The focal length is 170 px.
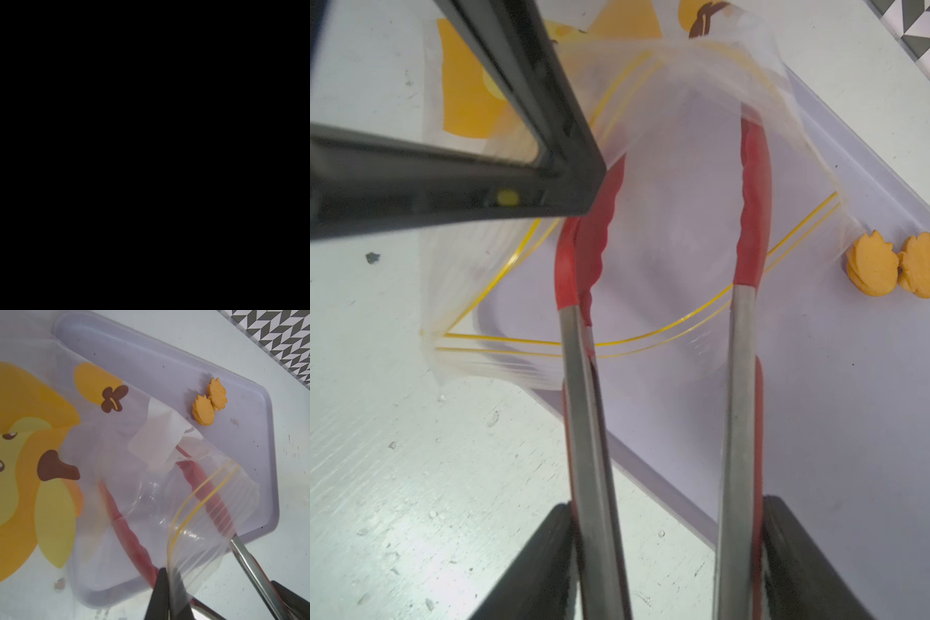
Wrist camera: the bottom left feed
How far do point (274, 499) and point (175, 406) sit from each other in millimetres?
306

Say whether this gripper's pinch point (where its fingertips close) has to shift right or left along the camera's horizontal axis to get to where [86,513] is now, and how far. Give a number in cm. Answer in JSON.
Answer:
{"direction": "left", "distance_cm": 6.9}

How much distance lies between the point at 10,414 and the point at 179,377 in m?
0.208

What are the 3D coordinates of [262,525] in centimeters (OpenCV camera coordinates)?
(21.8, 11.5, 34.6)

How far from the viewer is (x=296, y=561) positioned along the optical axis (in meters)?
0.418

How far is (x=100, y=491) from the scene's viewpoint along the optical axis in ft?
0.592

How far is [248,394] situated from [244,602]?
1.215ft

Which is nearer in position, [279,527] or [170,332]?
[170,332]

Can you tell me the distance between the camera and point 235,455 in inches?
12.47

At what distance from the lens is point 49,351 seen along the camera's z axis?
0.168 metres

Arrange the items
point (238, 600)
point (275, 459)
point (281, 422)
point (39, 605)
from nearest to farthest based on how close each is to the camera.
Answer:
point (39, 605) → point (238, 600) → point (275, 459) → point (281, 422)

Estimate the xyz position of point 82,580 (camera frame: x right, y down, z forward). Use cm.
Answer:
(-7.1, 10.7, 16.7)

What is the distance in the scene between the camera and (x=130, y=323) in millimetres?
220

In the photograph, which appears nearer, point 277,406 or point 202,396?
point 202,396

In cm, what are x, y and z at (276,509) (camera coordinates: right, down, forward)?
(26.7, 9.2, 37.6)

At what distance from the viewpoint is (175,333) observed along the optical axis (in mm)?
260

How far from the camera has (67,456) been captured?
0.166 meters

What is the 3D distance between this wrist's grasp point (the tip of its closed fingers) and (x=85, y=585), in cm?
11.8

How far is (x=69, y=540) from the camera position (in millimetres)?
163

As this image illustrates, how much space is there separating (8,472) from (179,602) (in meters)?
0.157

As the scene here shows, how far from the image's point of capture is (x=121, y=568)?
18.7cm

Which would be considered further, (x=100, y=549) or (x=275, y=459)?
(x=275, y=459)

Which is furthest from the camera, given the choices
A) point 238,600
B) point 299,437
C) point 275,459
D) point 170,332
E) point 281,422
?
point 299,437

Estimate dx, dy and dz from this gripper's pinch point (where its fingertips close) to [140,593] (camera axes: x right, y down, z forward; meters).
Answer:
(-0.018, 0.088, 0.106)

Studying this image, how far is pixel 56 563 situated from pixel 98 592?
0.171 ft

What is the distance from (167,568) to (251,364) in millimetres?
420

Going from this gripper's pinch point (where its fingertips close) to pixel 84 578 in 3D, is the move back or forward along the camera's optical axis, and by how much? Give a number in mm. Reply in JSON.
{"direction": "forward", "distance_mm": 74}
